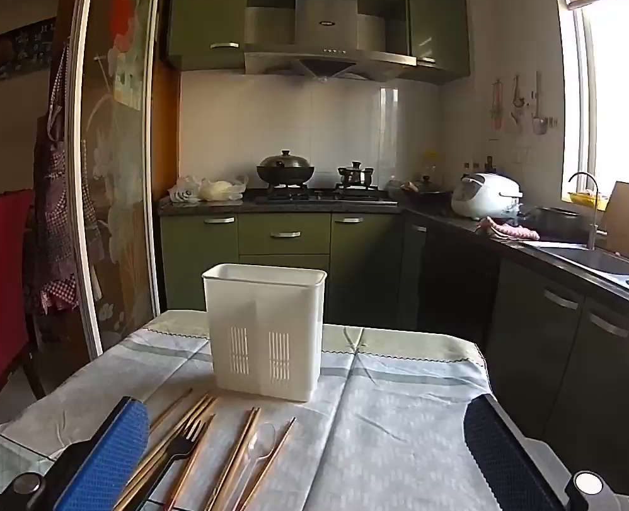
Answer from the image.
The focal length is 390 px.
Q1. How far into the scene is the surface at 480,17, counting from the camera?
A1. 1.90m.

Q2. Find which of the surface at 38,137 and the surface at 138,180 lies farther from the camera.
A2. The surface at 138,180.

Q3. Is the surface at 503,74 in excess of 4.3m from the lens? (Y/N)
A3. N.

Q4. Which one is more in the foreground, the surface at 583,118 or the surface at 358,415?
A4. The surface at 358,415.

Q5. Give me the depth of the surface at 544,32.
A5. 1.45m.

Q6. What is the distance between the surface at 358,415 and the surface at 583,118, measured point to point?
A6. 1.76m.

